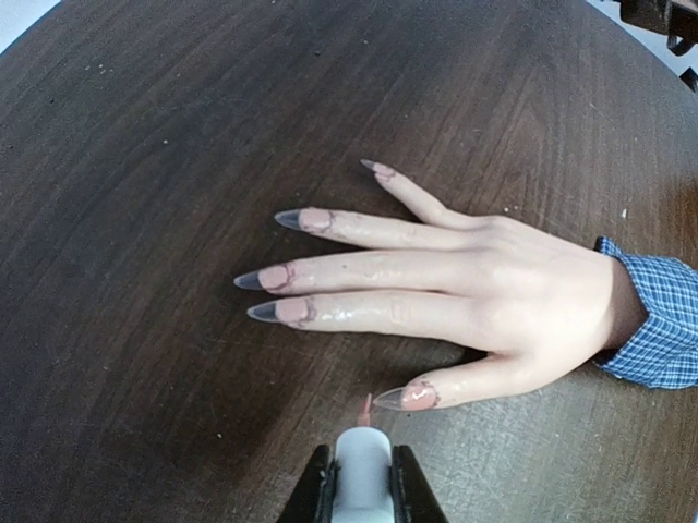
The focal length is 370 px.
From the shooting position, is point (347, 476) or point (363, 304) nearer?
point (347, 476)

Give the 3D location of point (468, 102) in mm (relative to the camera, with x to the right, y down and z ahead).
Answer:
(73, -113, 220)

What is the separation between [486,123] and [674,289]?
0.501ft

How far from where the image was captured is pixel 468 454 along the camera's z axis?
155 millimetres

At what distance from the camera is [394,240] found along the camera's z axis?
15.6 cm

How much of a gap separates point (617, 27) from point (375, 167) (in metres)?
0.477

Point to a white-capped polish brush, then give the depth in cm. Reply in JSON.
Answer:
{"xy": [362, 451], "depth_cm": 8.6}

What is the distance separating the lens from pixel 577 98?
250 mm

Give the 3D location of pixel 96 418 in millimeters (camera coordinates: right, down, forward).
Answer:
(-120, 67, 130)

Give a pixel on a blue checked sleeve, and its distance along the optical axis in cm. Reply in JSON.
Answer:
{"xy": [654, 320], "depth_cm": 13.0}

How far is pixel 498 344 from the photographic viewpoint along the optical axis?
0.481ft

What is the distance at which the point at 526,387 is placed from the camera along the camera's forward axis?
150 mm

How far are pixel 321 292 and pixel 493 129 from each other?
0.535 ft

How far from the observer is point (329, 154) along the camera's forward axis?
0.189m

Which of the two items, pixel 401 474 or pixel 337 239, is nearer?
pixel 401 474

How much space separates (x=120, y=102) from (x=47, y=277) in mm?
113

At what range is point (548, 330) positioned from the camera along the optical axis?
147 millimetres

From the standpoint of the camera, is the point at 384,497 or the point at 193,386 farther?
the point at 193,386

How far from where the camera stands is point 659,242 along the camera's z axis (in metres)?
0.221
